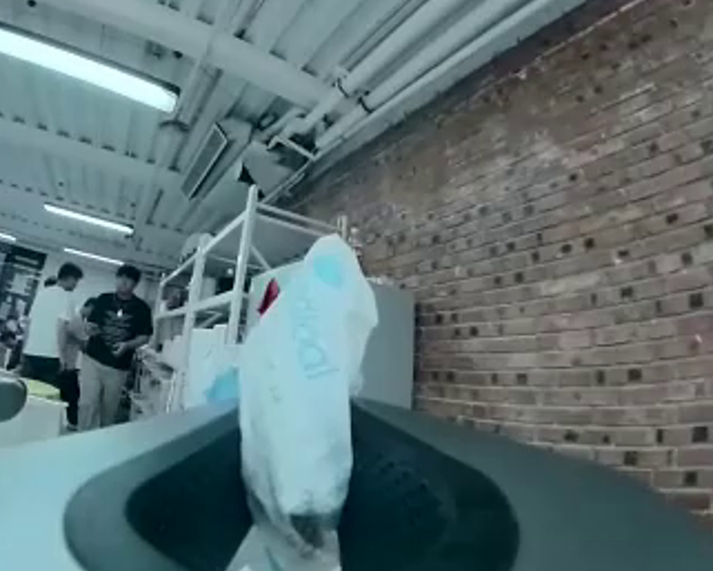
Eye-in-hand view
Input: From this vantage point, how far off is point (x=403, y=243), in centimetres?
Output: 158.0
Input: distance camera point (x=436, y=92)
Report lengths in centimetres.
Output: 151.3
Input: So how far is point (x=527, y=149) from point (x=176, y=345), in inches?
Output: 103.1
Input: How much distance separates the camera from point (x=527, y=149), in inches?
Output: 45.0
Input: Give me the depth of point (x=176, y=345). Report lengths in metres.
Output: 2.420
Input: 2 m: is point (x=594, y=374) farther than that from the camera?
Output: No
